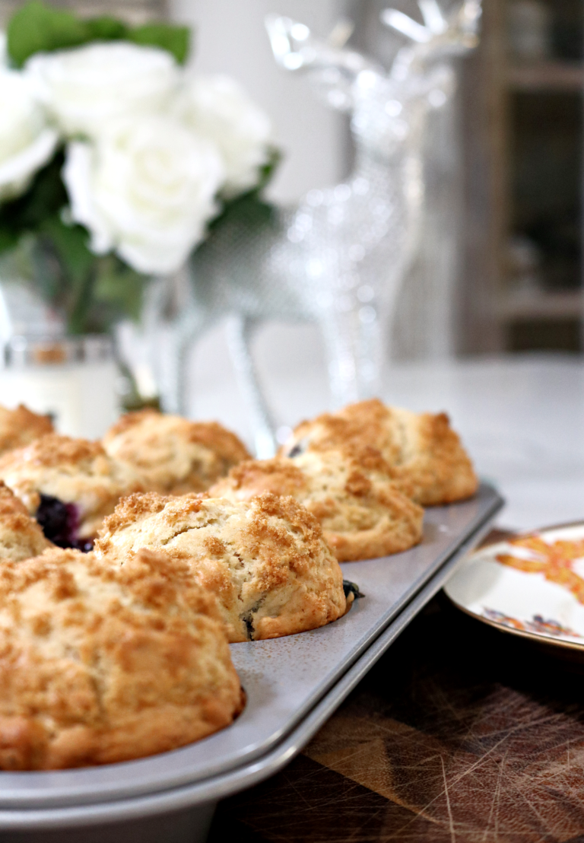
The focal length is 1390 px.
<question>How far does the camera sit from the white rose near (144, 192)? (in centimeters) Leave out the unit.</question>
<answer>69.3</answer>
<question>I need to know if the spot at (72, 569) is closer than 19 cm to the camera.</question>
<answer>No</answer>
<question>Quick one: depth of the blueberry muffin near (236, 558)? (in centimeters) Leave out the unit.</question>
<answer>43.9</answer>
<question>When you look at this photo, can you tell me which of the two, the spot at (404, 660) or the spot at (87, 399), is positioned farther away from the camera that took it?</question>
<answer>spot at (87, 399)</answer>
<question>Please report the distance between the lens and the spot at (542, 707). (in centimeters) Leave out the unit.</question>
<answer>45.6</answer>
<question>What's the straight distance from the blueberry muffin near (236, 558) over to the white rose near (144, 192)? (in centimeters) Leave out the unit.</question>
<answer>30.5</answer>
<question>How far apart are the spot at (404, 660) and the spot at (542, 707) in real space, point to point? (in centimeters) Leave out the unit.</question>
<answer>5.3</answer>
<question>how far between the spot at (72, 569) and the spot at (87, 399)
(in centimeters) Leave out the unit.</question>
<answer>29.0</answer>
